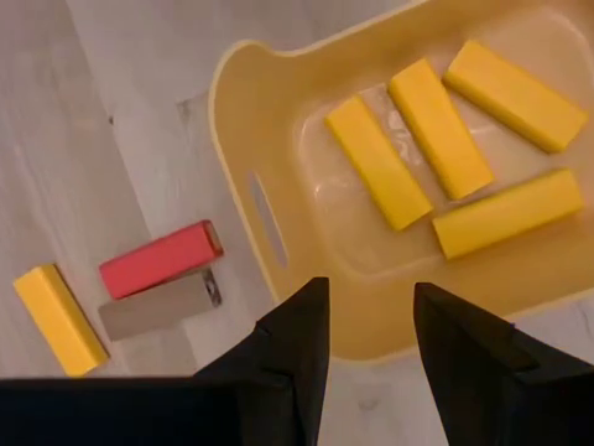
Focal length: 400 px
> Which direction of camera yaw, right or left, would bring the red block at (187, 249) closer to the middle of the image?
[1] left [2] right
[1]
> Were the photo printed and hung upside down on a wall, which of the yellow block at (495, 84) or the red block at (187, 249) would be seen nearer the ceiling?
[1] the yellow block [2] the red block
[2]
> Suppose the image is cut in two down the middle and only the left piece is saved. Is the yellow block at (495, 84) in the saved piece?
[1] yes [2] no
[2]
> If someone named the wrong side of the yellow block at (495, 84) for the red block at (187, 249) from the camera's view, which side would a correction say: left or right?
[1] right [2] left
[2]
